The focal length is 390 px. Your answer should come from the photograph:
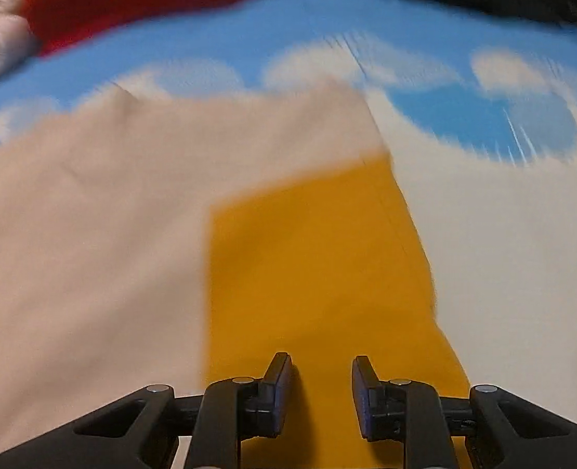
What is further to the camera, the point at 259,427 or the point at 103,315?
the point at 103,315

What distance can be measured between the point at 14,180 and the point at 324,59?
411mm

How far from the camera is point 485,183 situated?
0.306 m

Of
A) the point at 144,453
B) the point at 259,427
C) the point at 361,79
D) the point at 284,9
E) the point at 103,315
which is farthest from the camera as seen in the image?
the point at 284,9

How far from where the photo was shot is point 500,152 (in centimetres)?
33.5

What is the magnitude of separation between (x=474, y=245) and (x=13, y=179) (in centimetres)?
37.2

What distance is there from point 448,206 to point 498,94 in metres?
0.243

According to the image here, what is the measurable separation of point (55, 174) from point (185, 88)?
27.0 centimetres

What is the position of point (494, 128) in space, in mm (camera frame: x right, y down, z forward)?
(217, -119, 364)

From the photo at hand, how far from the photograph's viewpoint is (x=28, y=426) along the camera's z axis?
17.9 centimetres

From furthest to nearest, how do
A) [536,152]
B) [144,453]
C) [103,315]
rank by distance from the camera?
[536,152] > [103,315] > [144,453]

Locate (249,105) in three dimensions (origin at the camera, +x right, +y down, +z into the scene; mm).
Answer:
(-37, -118, 341)

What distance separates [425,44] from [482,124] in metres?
0.241

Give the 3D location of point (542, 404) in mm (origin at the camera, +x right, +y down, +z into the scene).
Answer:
(149, 98, 176)

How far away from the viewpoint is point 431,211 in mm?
288

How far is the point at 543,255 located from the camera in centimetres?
24.8

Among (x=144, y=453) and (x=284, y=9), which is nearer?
(x=144, y=453)

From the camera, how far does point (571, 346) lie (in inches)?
7.74

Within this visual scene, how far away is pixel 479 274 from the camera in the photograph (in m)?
0.244

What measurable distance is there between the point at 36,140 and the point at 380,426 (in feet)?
1.181

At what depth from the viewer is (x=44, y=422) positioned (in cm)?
18.3

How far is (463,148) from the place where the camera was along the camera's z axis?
1.120ft

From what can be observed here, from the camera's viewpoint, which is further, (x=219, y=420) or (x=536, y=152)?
(x=536, y=152)
